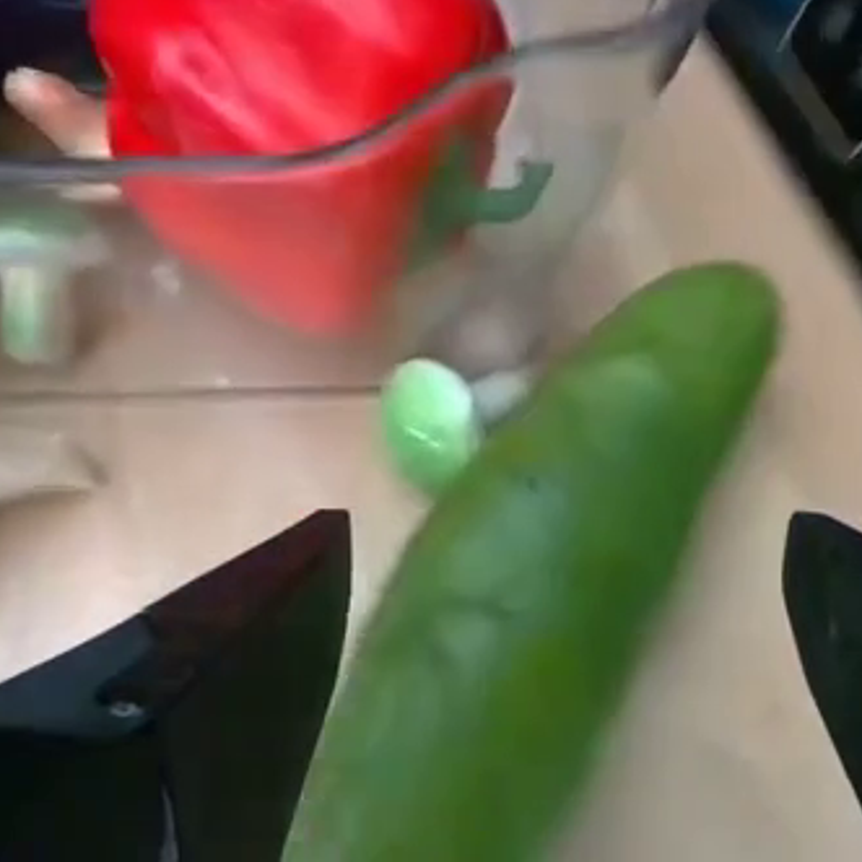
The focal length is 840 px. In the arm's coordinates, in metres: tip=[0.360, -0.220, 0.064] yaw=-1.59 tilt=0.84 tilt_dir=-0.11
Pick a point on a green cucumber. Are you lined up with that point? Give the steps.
Green cucumber: pixel (523, 601)
Going straight down, the gripper lands at: (542, 609)
Offset right in the picture: about -0.003 m
Offset up in the picture: about 0.001 m
Picture right, in the arm's axes = (cos(yaw), sin(yaw)) = (cos(-1.59), sin(-1.59)) = (-0.019, -1.000)
Picture up, in the arm's axes = (-sin(yaw), cos(yaw)) = (1.000, -0.019)
Move = offset right * picture right + offset up * picture up = -0.003 * (-0.019, -1.000) + 0.001 * (1.000, -0.019) = (0.001, 0.003) m
Target = tip + move = (0.360, -0.220) + (0.001, 0.003) = (0.361, -0.217) m
Distance to move = sqrt(0.001^2 + 0.003^2) = 0.003 m
Lined up (within 0.02 m)? 0.003 < 0.02, so yes
